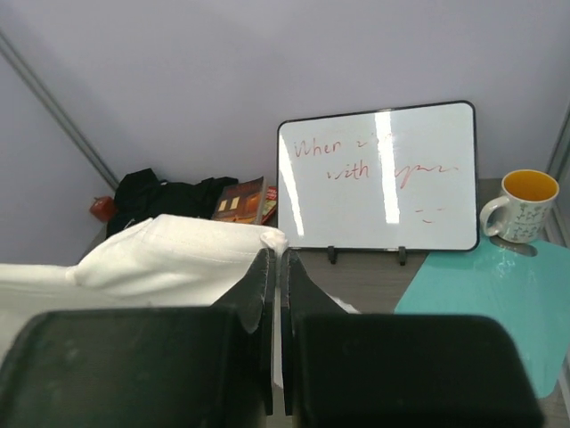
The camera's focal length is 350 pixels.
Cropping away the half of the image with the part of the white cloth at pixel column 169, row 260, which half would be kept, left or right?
right
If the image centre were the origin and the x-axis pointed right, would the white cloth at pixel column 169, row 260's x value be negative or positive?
negative
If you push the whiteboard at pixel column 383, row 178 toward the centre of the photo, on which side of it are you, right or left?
right
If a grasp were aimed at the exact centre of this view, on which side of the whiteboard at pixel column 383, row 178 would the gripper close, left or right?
left
